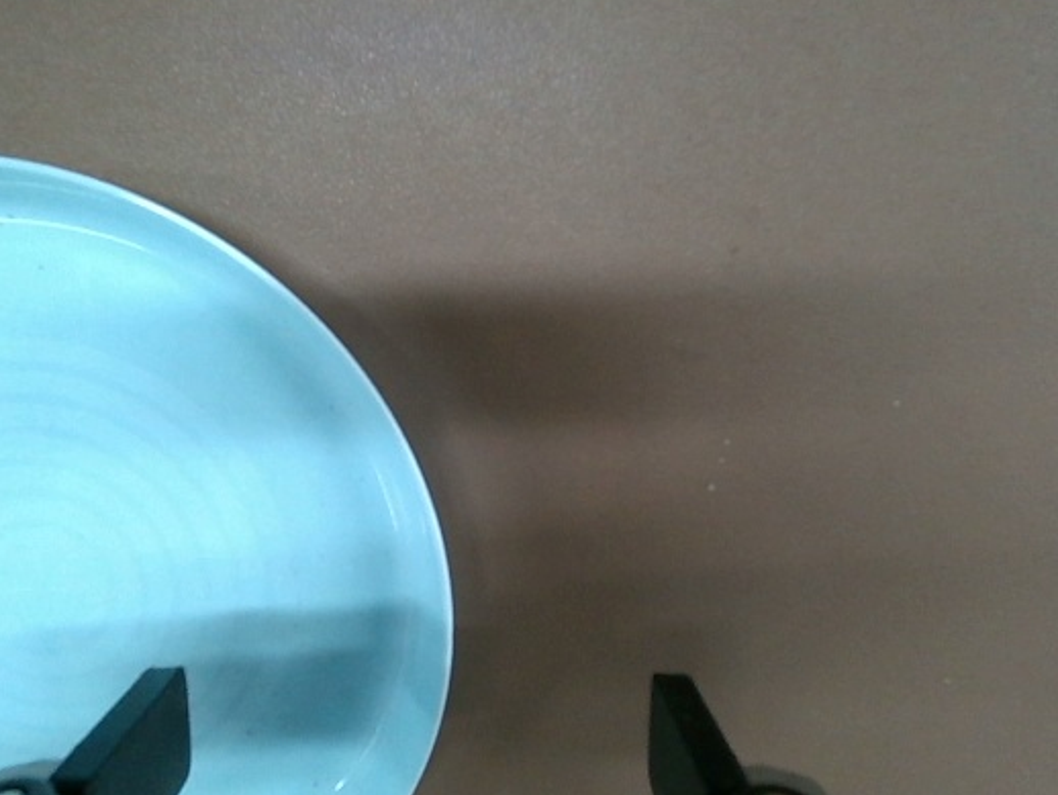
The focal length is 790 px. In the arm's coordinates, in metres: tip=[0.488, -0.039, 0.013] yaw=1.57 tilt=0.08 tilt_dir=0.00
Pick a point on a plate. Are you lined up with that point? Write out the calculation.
Plate: pixel (66, 526)
Spot straight below the gripper: (429, 667)
Error right in the picture: about -0.079 m
Error up in the picture: about 0.032 m
Picture right, in the arm's axes = (cos(yaw), sin(yaw)) = (cos(1.57), sin(1.57)) = (0.001, 1.000)
Picture up, in the arm's axes = (-sin(yaw), cos(yaw)) = (-1.000, 0.001)
Move = error right * picture right + error up * picture up = -0.079 * (0.001, 1.000) + 0.032 * (-1.000, 0.001) = (-0.032, -0.079) m
New position = tip + move = (0.488, -0.039) + (-0.032, -0.079) = (0.456, -0.118) m
Distance to move = sqrt((-0.032)^2 + (-0.079)^2) = 0.085 m
Lined up (within 0.02 m)? 0.085 >= 0.02, so no
